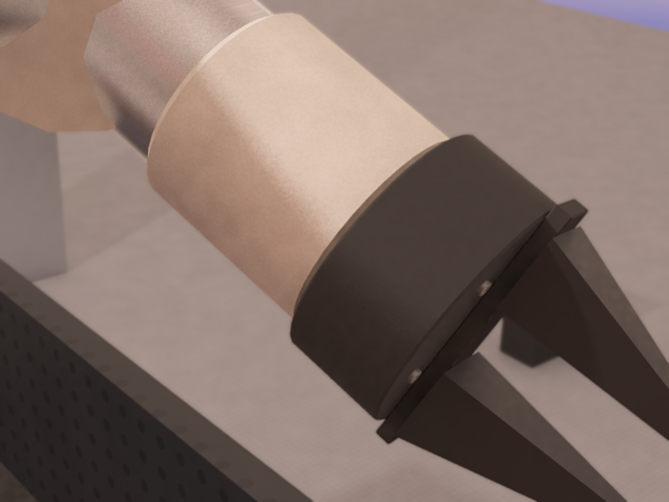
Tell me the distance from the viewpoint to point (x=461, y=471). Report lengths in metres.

1.816

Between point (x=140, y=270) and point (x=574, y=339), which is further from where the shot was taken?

point (x=140, y=270)

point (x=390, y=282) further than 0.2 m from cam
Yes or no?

yes

